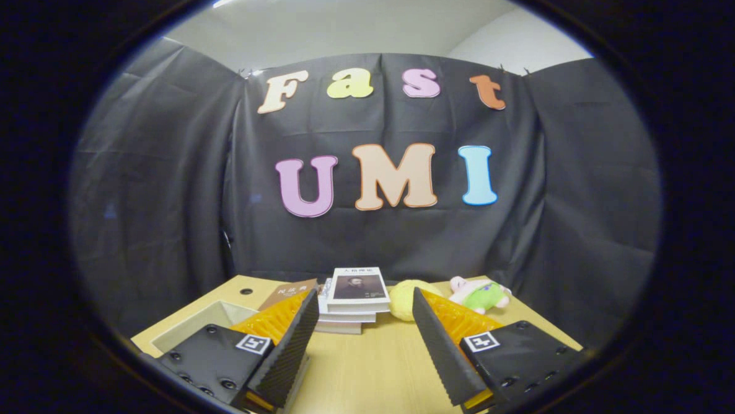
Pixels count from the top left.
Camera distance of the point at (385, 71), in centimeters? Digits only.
85.6
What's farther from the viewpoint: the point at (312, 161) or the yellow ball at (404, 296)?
point at (312, 161)
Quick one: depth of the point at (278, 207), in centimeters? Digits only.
94.7
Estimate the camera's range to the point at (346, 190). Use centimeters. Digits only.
91.5
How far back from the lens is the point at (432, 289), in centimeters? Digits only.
54.2
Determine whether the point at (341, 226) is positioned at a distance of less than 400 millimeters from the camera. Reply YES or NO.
NO
